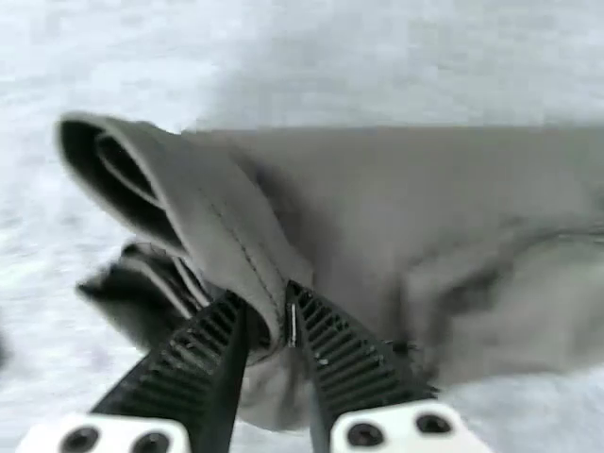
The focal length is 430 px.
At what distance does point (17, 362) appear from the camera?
21.5 centimetres

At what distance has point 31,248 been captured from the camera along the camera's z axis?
0.206 metres

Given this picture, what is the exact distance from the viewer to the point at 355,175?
19.6 centimetres

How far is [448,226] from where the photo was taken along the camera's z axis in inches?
7.92

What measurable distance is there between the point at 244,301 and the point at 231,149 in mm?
94

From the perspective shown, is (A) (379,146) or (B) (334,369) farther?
(A) (379,146)

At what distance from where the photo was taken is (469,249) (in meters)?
0.201

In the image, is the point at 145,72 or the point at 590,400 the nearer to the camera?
the point at 145,72

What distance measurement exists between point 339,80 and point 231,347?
0.141 m

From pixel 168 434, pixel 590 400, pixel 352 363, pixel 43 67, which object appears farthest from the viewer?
pixel 590 400

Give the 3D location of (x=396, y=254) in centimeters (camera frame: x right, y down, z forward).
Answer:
(4.9, 1.6, 20.0)

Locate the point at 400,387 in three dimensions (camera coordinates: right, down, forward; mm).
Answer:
(21, 32, 84)

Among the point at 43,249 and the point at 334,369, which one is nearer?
the point at 334,369

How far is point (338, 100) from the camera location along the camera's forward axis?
0.199m

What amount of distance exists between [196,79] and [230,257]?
4.20 inches

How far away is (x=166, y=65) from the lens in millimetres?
191

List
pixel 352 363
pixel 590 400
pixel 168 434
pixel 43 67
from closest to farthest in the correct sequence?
pixel 168 434 < pixel 352 363 < pixel 43 67 < pixel 590 400

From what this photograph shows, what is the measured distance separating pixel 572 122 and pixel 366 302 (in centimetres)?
13.1

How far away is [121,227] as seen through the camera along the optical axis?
0.673 ft

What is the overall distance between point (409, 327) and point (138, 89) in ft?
0.547

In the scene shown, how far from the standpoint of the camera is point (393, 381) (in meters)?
0.085

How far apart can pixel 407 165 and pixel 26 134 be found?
17.5 cm

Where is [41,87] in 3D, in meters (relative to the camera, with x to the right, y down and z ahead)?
(-0.112, -0.060, 0.192)
